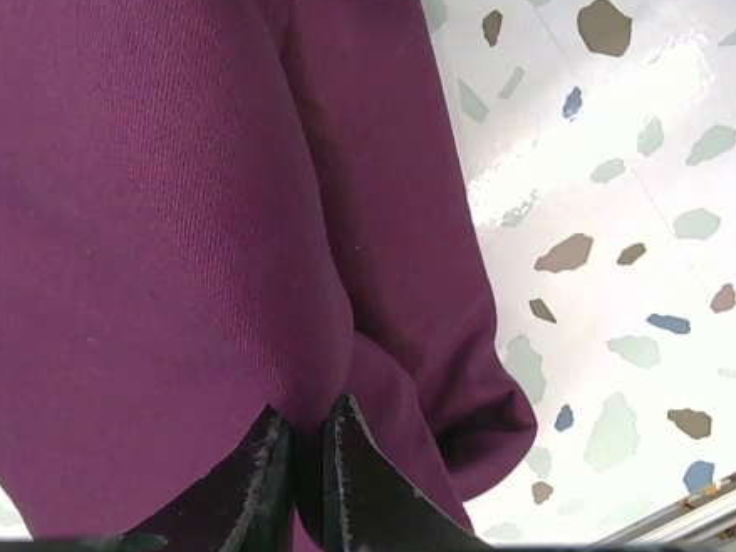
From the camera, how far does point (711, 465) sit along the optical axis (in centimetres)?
25.6

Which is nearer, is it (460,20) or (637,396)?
(460,20)

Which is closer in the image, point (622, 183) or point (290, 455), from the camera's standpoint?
point (290, 455)

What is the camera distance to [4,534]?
28.3 centimetres

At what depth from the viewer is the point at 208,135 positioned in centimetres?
13.8

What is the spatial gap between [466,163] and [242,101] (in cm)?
9.9

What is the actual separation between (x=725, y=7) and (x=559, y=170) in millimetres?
68

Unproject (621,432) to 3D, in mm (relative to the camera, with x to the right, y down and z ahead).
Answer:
(98, 60, 253)

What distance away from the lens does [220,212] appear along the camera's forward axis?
13.8 centimetres

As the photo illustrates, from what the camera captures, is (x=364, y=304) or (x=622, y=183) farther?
(x=622, y=183)

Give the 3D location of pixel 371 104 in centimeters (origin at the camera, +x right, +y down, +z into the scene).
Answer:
(0.1, -4.9, 18.9)

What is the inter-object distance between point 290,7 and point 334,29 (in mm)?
14

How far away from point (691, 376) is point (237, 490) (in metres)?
0.208

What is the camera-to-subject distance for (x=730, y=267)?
0.752ft

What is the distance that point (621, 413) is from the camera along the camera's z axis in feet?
0.820

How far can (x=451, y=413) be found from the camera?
21.5 centimetres

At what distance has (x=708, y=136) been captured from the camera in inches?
8.46

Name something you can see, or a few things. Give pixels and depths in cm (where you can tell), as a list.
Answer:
- speckled table [678, 254]: 22.8 cm
- pack [91, 136]
